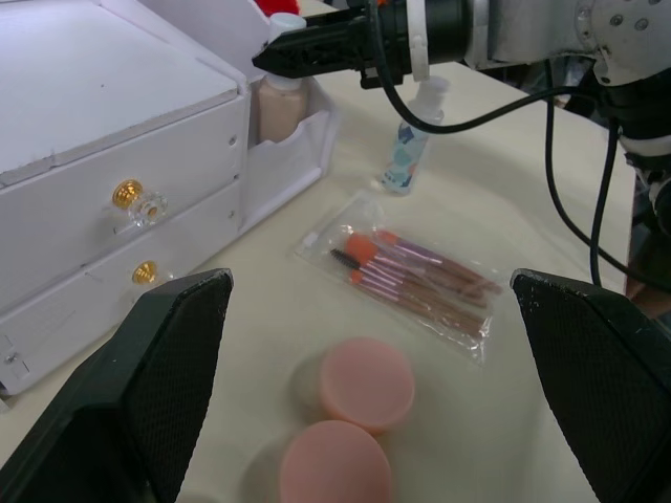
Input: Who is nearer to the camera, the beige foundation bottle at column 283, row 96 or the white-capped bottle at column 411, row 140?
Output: The beige foundation bottle.
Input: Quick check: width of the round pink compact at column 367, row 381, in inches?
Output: 2.1 inches.
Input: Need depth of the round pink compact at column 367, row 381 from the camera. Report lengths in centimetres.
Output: 23.4 centimetres.
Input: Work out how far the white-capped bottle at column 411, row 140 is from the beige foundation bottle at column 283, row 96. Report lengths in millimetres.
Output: 113 millimetres.
